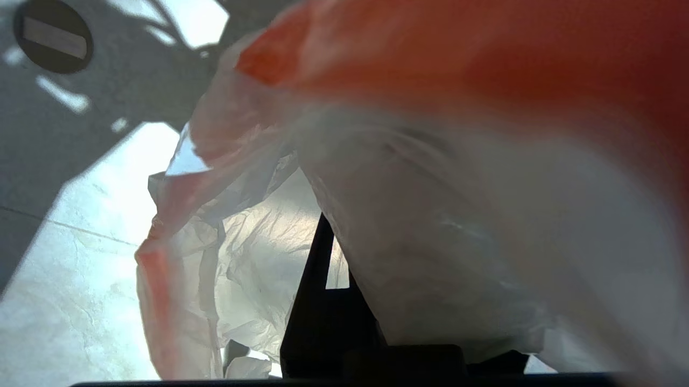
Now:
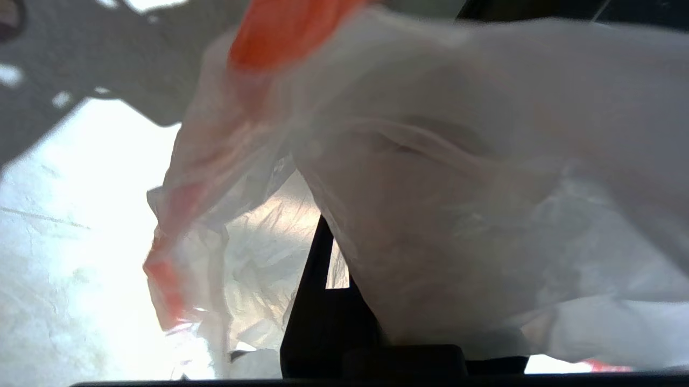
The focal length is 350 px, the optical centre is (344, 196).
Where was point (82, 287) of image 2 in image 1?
[117, 300]
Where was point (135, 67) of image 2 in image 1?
[184, 96]
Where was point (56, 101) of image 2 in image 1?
[114, 126]
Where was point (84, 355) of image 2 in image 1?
[114, 367]
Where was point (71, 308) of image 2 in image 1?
[106, 320]
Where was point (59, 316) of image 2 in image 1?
[94, 327]
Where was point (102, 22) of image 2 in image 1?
[158, 56]
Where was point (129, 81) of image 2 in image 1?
[178, 109]
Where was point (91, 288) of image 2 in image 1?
[126, 302]
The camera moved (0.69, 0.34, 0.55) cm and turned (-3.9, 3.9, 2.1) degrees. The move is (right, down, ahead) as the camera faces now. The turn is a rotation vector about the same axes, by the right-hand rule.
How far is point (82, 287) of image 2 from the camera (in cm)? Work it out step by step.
Same point in image 1: (117, 300)
Lens distortion: small
With the camera's turn undone = (117, 300) rotated by (3.9, -3.9, -2.1) degrees = (90, 288)
Parallax in x = 90 − 82 = 8 px, too small to triangulate
Depth by eye ≈ 39.5 cm
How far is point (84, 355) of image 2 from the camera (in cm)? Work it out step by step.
Same point in image 1: (114, 367)
Lens distortion: small
With the camera's turn undone = (114, 367) rotated by (3.9, -3.9, -2.1) degrees = (93, 354)
Parallax in x = 93 − 84 = 9 px, too small to triangulate
Depth by eye ≈ 43.2 cm
